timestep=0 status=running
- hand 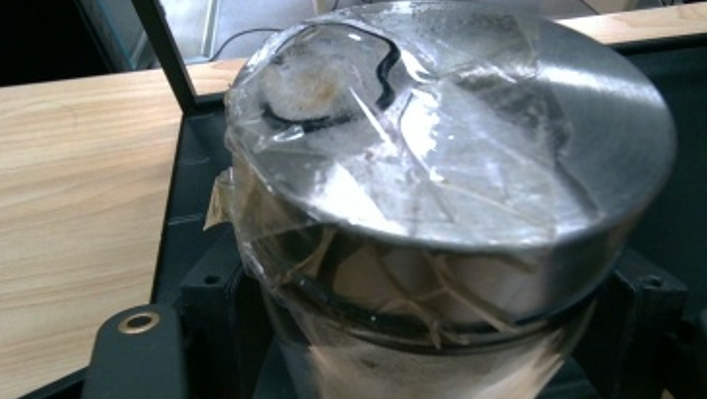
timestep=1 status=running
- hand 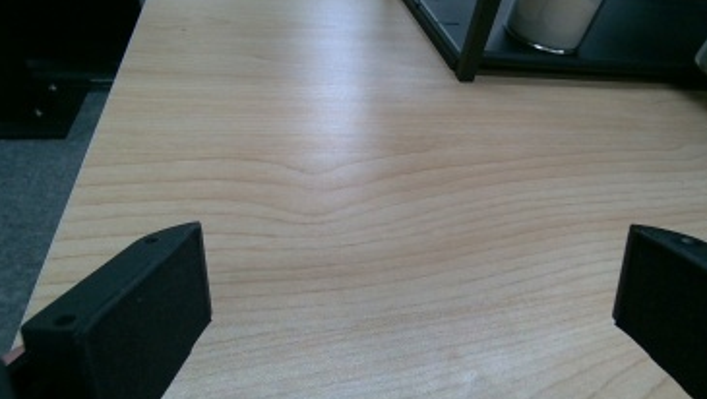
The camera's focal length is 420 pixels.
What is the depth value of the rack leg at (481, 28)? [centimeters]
24.3
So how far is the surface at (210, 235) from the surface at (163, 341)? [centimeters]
8.6
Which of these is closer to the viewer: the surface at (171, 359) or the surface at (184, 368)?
surface at (171, 359)
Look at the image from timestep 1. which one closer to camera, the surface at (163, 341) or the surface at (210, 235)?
surface at (163, 341)
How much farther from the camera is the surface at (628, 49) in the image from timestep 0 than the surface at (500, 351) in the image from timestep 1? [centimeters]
13.5
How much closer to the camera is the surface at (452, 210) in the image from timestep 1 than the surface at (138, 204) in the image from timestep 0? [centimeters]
4.3
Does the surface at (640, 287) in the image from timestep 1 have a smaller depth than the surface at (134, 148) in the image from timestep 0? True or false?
True.
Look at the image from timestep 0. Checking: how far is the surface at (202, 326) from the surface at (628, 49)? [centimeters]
30.9
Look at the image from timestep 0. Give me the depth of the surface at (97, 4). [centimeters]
112.7
